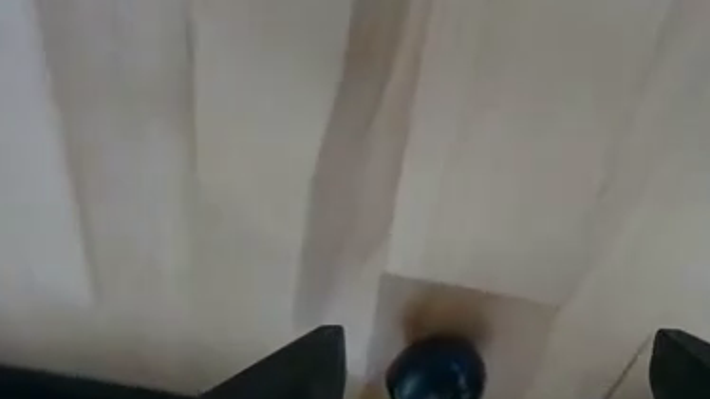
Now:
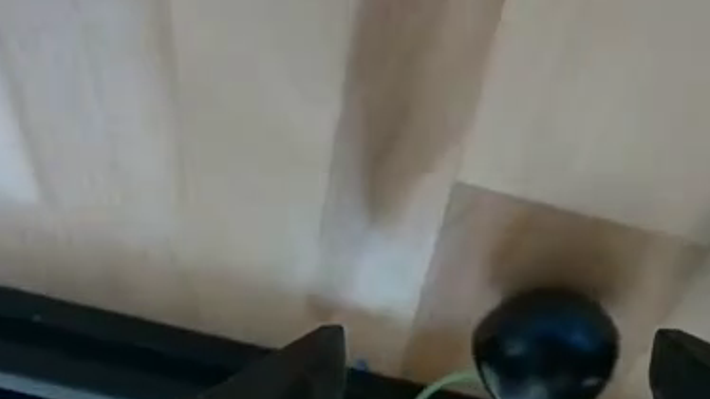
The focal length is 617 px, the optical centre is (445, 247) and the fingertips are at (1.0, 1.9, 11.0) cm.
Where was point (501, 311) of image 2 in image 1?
[407, 354]
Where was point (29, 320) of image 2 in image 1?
[73, 395]
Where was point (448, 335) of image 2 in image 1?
[373, 383]
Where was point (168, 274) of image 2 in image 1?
[182, 352]
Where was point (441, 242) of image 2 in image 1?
[375, 313]
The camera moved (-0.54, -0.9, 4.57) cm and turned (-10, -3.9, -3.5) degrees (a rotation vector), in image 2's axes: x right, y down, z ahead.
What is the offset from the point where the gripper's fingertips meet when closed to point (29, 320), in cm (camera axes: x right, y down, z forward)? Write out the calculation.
Same point in image 1: (73, 395)
Lens distortion: small
Corrected for the turn = (73, 395) rotated by (10, 3.9, 3.5) degrees = (131, 261)
Disparity in x = 131 - 29 = 102 px
Pixels from centre = 131 - 445 = -314 px
Depth = (focal length * move right - pixels from centre * move ahead) / disparity = (617 * (-0.54) - (-314) * 4.57) / 102 = (-333.18 - (-1434.98)) / 102 = 1101.8 / 102 = 10.8 cm
Right of the camera = (x - centre x) * depth / focal length = (29 - 445) * 10.8 / 617 = -7.3 cm
Down from the camera = (y - centre y) * depth / focal length = (320 - 247) * 10.8 / 617 = 1.3 cm
Offset = (right, down, depth) - fingertips = (-7.3, 1.3, 10.8) - (1.0, 1.9, 11.0) = (-8.3, -0.6, -0.2) cm
If I closed now, would that point be between the fingertips? no
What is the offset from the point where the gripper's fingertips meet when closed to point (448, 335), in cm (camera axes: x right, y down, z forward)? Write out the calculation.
Same point in image 1: (373, 383)
Lens distortion: small
Corrected for the turn = (373, 383) rotated by (10, 3.9, 3.5) degrees = (412, 270)
Disparity in y = 270 - 335 = -65 px
Pixels from centre = 270 - 247 = 23 px
Depth = (focal length * move down - pixels from centre * move ahead) / disparity = (617 * (-0.9) - 23 * 4.57) / (-65) = (-555.3 - 105.11) / (-65) = -660.41 / (-65) = 10.2 cm
Right of the camera = (x - centre x) * depth / focal length = (448 - 445) * 10.2 / 617 = 0.0 cm
Down from the camera = (y - centre y) * depth / focal length = (335 - 247) * 10.2 / 617 = 1.5 cm
Offset = (right, down, depth) - fingertips = (0.0, 1.5, 10.2) - (1.0, 1.9, 11.0) = (-1.0, -0.4, -0.8) cm
If I closed now, would that point be between the fingertips? yes
